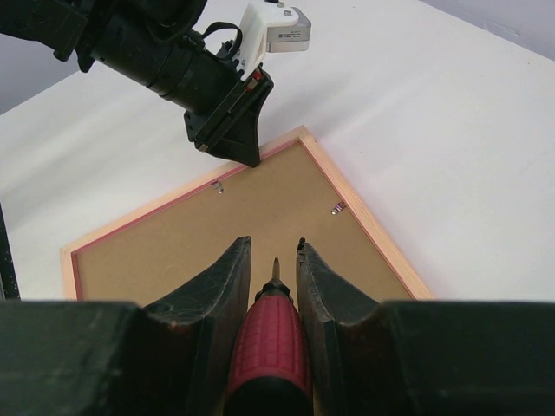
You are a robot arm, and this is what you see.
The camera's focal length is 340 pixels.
Euclidean the red screwdriver located at <270, 340>–point <395, 222> = 28.7 cm
extra camera distance point <317, 159> compared to the red screwdriver located at <270, 340> = 29.9 cm
point <30, 163> distance to camera = 51.9 cm
distant one of point <200, 188>, point <111, 83> = point <111, 83>
camera range to point <395, 222> = 35.1 cm
point <234, 217> depth value = 38.2 cm
camera-to-point <387, 204> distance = 36.3 cm
point-to-point distance point <30, 163>–point <317, 159> = 44.7 cm
